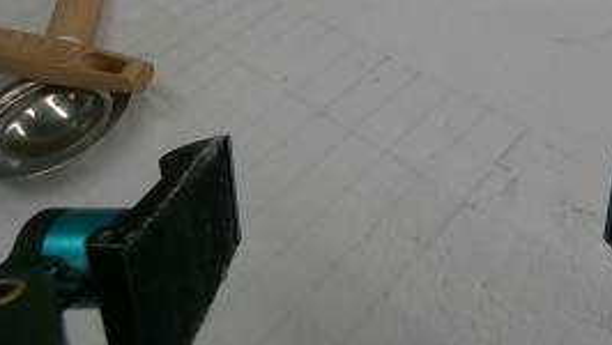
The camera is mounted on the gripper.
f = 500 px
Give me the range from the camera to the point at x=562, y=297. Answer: 6.2 inches
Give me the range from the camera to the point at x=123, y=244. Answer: 2.7 inches
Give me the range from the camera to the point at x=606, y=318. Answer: 6.0 inches
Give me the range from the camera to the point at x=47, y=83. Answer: 9.6 inches
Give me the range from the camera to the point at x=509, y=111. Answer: 8.3 inches
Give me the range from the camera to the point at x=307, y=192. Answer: 8.0 inches
